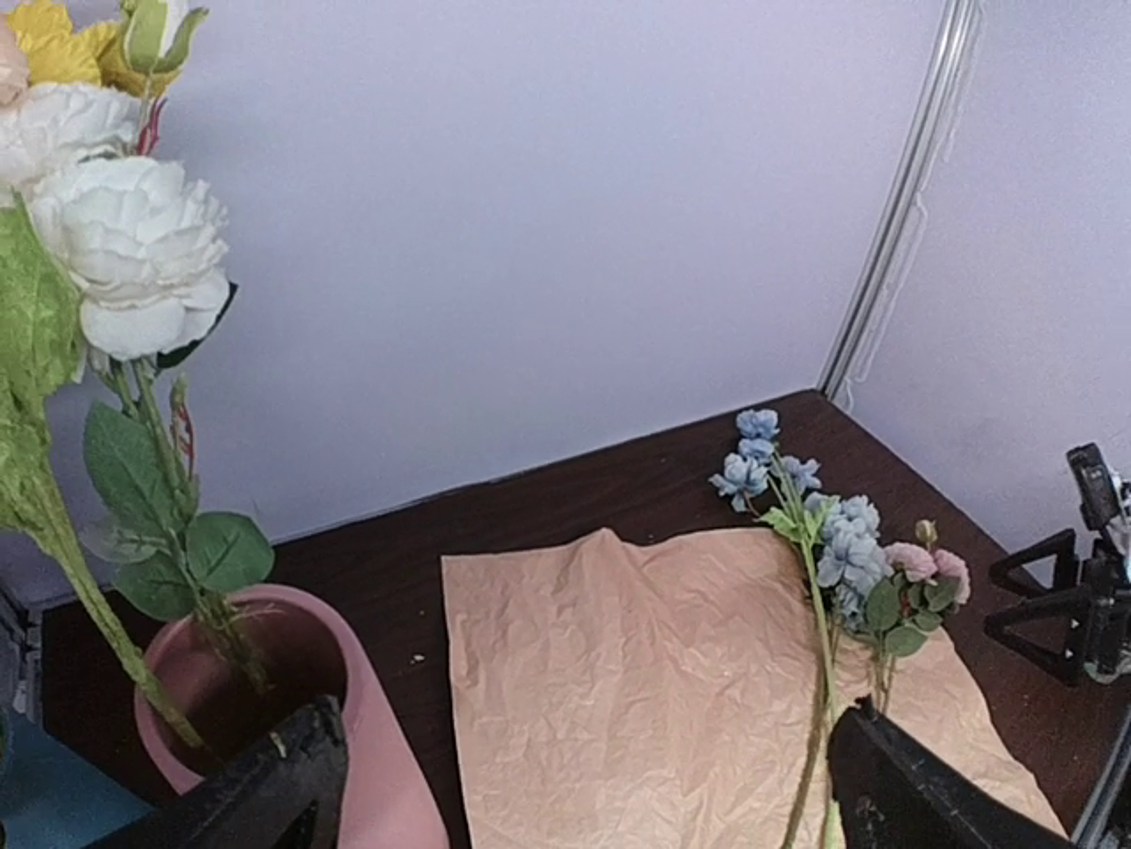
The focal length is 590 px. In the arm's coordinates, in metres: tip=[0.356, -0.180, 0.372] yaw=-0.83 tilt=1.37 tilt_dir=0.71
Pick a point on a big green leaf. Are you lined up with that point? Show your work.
Big green leaf: at (230, 549)
Going straight down, the gripper lands: below the picture
Error right in the picture ≈ -0.114 m
Error up in the picture ≈ 0.071 m
Picture right, in the arm's axes = (cos(yaw), sin(yaw)) = (cos(-0.83), sin(-0.83)) = (0.675, -0.738)
Picture up, in the arm's axes = (-sin(yaw), cos(yaw)) = (0.738, 0.675)
Move = error right × picture right + error up × picture up = -0.114 × (0.675, -0.738) + 0.071 × (0.738, 0.675) = (-0.025, 0.132) m
Target = tip + move = (0.356, -0.180) + (-0.025, 0.132) = (0.331, -0.048) m
Distance to move = √((-0.025)² + 0.132²) = 0.134 m
Lined up (within 0.02 m)? 0.134 ≥ 0.02, so no
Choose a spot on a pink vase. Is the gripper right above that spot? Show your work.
Pink vase: at (311, 653)
Going straight down, the gripper lands: below the picture
Error right in the picture ≈ -0.096 m
Error up in the picture ≈ 0.071 m
Picture right, in the arm's axes = (cos(yaw), sin(yaw)) = (cos(-0.83), sin(-0.83)) = (0.675, -0.738)
Picture up, in the arm's axes = (-sin(yaw), cos(yaw)) = (0.738, 0.675)
Move = error right × picture right + error up × picture up = -0.096 × (0.675, -0.738) + 0.071 × (0.738, 0.675) = (-0.012, 0.119) m
Target = tip + move = (0.356, -0.180) + (-0.012, 0.119) = (0.344, -0.061) m
Distance to move = √((-0.012)² + 0.119²) = 0.120 m
Lined up (within 0.02 m)? 0.120 ≥ 0.02, so no
